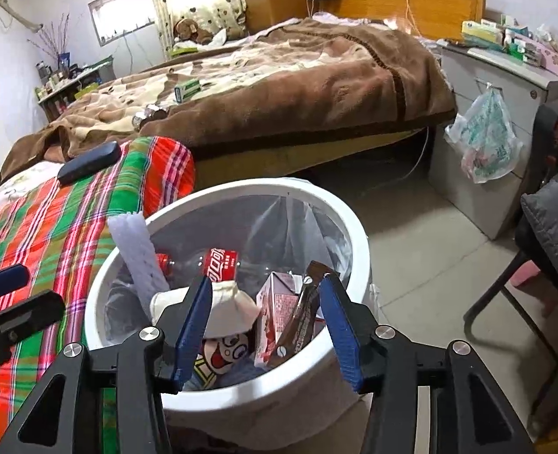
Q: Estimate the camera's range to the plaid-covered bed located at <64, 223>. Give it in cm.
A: Approximately 29.3 cm.
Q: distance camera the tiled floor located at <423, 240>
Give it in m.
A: Approximately 0.786 m.
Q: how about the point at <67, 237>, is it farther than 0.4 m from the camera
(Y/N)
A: N.
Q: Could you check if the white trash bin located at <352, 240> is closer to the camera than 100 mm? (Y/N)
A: N.
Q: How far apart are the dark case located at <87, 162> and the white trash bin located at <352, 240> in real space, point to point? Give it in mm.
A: Approximately 452 mm.
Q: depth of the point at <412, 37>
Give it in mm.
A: Approximately 696 mm.
